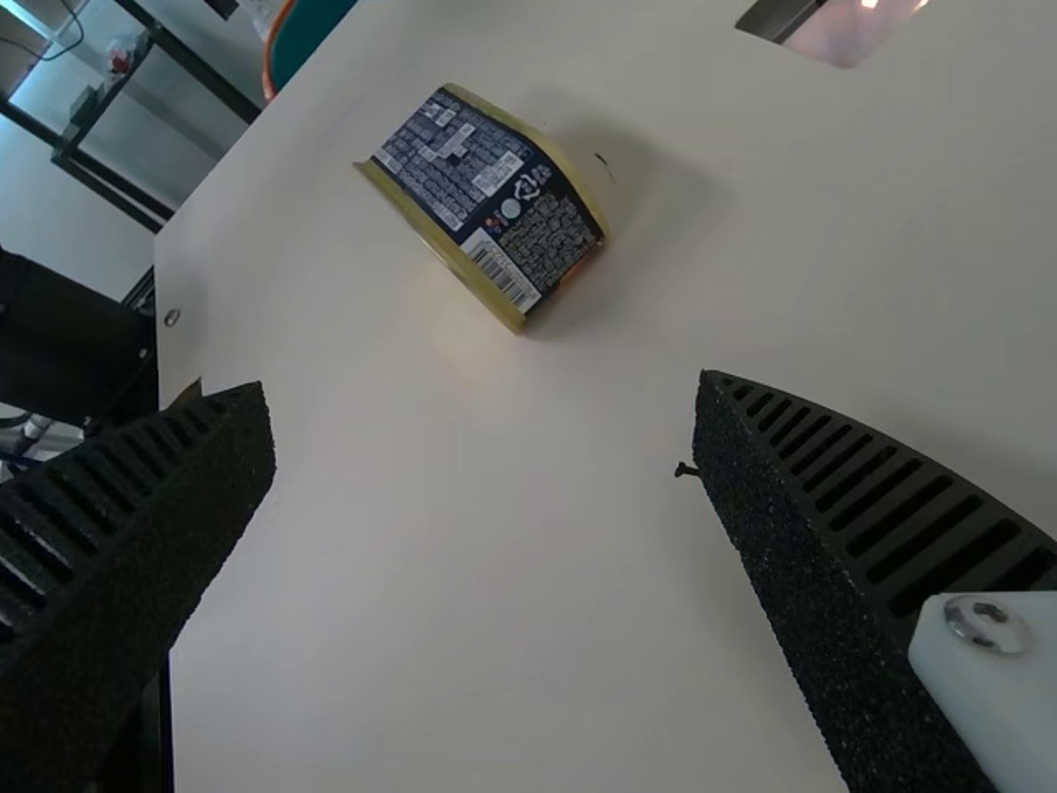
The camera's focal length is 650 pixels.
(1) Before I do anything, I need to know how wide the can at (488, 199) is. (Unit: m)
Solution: It's about 0.050 meters across.
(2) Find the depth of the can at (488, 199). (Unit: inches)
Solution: It's 8.1 inches away.
